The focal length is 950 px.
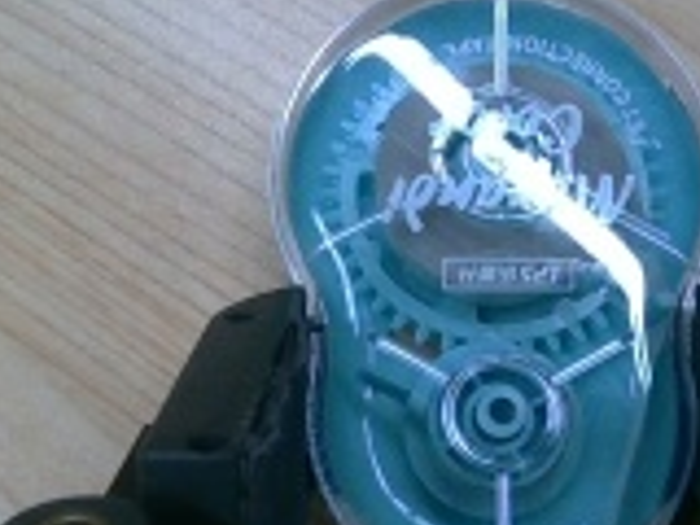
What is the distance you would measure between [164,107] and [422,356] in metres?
0.058

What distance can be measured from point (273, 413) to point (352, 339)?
1.5 cm

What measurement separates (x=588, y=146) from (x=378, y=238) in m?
0.022

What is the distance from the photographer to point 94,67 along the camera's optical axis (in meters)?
0.129

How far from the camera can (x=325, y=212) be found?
0.092 meters

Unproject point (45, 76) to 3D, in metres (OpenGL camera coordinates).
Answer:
(-0.040, 0.024, -0.129)

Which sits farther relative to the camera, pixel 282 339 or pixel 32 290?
pixel 32 290

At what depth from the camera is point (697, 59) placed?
0.407 feet

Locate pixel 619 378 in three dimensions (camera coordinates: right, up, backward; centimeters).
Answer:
(2.5, -1.1, -8.7)

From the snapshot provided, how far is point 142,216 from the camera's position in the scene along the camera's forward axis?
0.122 metres

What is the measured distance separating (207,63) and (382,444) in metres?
0.063

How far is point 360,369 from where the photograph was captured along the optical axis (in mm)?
88

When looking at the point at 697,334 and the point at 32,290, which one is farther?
the point at 32,290

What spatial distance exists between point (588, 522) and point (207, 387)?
0.119 feet

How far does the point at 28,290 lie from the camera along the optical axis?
11.9 cm

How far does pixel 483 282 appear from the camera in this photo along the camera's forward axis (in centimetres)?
8.8

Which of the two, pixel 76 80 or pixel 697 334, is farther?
pixel 76 80

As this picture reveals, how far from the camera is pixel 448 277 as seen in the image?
0.289ft

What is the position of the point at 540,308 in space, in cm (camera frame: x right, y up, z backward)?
(1.8, -0.4, -8.7)

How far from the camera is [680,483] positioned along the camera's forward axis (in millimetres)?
86

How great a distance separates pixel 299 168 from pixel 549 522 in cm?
4.1
